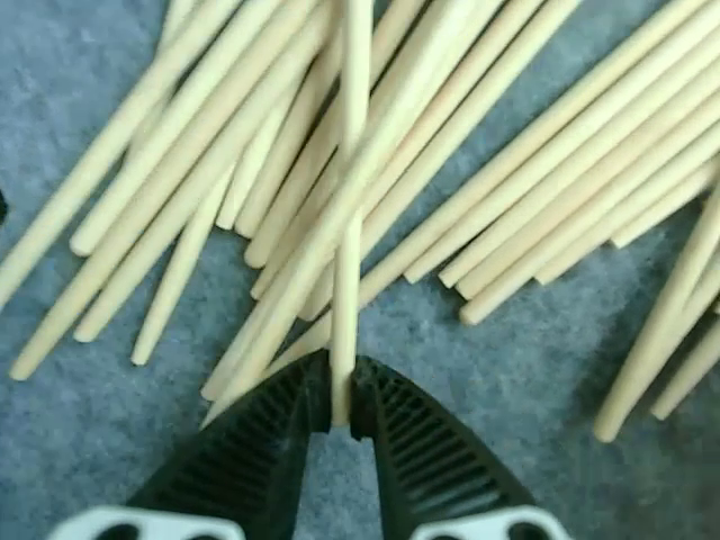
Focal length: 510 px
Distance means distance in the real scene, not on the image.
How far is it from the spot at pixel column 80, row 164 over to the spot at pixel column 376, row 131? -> 2.7 in
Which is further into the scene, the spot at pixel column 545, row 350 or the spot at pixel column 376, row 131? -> The spot at pixel column 545, row 350
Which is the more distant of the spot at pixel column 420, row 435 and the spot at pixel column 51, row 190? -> The spot at pixel column 51, row 190
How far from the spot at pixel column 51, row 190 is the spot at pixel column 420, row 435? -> 4.1 in
